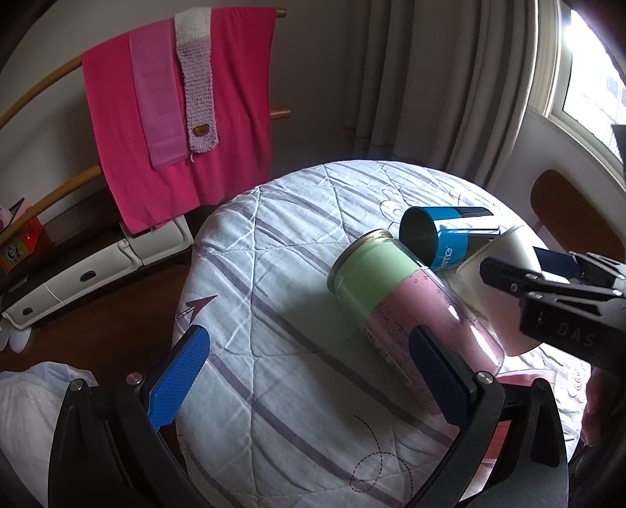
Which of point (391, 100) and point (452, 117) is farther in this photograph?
point (391, 100)

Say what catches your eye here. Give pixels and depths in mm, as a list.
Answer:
- cup [499, 312]: 134 mm

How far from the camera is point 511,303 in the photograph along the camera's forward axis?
123mm

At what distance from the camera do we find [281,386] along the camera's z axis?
0.151 meters

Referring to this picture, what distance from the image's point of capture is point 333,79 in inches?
41.28

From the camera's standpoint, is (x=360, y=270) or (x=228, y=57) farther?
(x=228, y=57)

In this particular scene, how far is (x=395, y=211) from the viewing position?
11.32 inches

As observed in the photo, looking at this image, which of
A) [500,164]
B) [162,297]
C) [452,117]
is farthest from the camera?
[162,297]

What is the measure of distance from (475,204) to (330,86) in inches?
45.16

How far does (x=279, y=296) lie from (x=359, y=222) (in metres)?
0.130

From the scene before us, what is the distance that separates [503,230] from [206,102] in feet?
2.966

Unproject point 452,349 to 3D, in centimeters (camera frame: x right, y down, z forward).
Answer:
(8.3, 5.2, 11.2)

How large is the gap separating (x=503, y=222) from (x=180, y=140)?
37.02 inches

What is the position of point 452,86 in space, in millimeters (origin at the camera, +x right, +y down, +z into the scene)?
(499, -591, 556)

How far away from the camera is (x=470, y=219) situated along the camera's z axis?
19.6 cm

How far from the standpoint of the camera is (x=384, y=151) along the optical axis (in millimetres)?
1029

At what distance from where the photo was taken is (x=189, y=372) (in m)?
0.086

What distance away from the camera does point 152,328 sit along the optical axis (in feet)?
2.856
